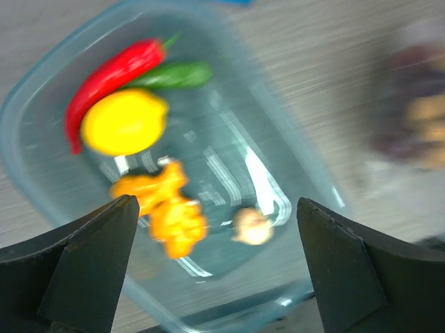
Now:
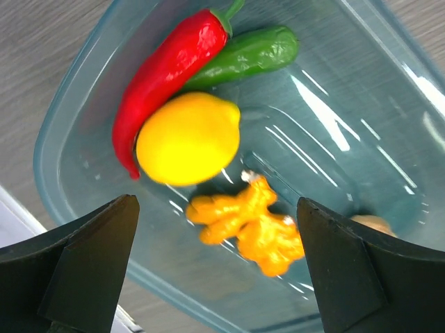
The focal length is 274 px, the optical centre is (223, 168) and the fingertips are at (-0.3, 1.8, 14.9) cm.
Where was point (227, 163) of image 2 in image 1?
[150, 145]
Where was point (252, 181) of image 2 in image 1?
[169, 164]
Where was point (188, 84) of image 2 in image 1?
[131, 84]
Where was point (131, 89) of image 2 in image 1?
[90, 78]
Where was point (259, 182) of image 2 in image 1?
[174, 165]
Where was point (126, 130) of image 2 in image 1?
[79, 106]
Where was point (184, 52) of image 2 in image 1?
[133, 59]
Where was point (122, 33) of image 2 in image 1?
[95, 36]
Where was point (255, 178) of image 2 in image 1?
[171, 162]
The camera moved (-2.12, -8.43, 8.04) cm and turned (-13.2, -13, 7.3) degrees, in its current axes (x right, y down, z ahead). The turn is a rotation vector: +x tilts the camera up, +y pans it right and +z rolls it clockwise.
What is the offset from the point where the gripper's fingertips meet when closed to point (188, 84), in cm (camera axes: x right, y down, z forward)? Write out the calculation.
In image 1: (131, 84)
Lens distortion: small
Corrected for the turn = (131, 84) rotated by (13.2, 13, -7.3) degrees = (177, 25)
Disparity in y = 25 - 84 = -59 px
Pixels from centre = 25 - 168 = -143 px
Depth = (focal length * move down - pixels from centre * move ahead) / disparity = (274 * (-8.43) - (-143) * 8.04) / (-59) = (-2309.82 - (-1149.72)) / (-59) = -1160.1 / (-59) = 19.7 cm
Right of the camera = (x - centre x) * depth / focal length = (188 - 223) * 19.7 / 274 = -2.5 cm
Down from the camera = (y - centre y) * depth / focal length = (84 - 168) * 19.7 / 274 = -6.0 cm
Offset = (right, down, depth) - fingertips = (-2.5, -6.0, 19.7) - (-0.3, 1.8, 14.9) = (-2.2, -7.8, 4.8) cm
Between the fingers? no
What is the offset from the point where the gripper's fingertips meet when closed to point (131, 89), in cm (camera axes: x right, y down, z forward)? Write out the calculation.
In image 1: (90, 78)
Lens distortion: small
Corrected for the turn = (90, 78) rotated by (13.2, 13, -7.3) degrees = (137, 28)
Disparity in y = 28 - 89 = -61 px
Pixels from centre = 28 - 168 = -140 px
Depth = (focal length * move down - pixels from centre * move ahead) / disparity = (274 * (-8.43) - (-140) * 8.04) / (-61) = (-2309.82 - (-1125.6)) / (-61) = -1184.22 / (-61) = 19.4 cm
Right of the camera = (x - centre x) * depth / focal length = (131 - 223) * 19.4 / 274 = -6.5 cm
Down from the camera = (y - centre y) * depth / focal length = (89 - 168) * 19.4 / 274 = -5.6 cm
Offset = (right, down, depth) - fingertips = (-6.5, -5.6, 19.4) - (-0.3, 1.8, 14.9) = (-6.2, -7.4, 4.5) cm
Between the fingers? no
